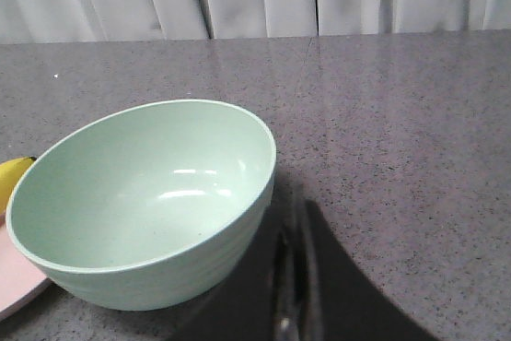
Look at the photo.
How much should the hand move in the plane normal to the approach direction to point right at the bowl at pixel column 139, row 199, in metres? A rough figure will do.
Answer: left: 0.14, down: 0.15
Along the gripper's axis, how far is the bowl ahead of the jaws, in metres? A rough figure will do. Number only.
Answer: 0.27
